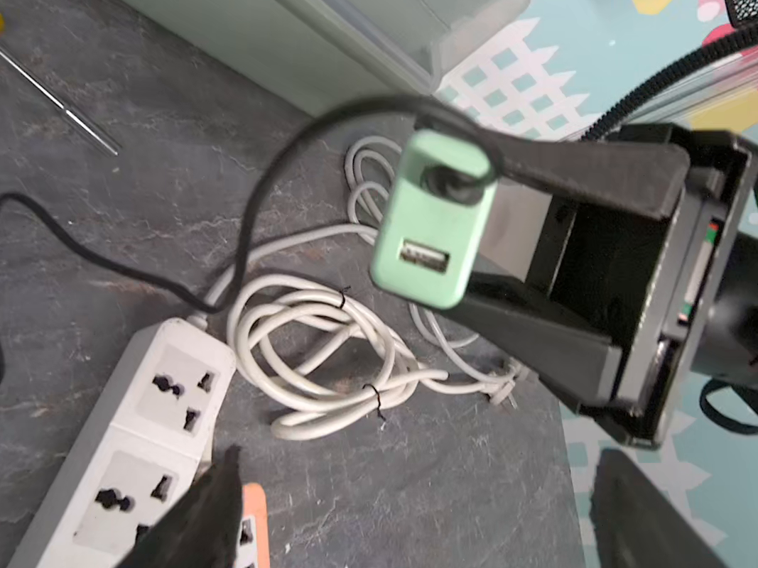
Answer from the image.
1. What would you say the width of the mint-green wall adapter near (x=437, y=207) is in inches? Roughly is fine. Digits only.
1
2. Estimate, in the real 3D scene, the distance from the mint-green wall adapter near (x=437, y=207) to the white rectangular power strip near (x=133, y=459). [inches] Roughly is fine. Digits only.
8
3. what depth is the white rectangular power strip at
[inches] Roughly is fine. Digits only.
9
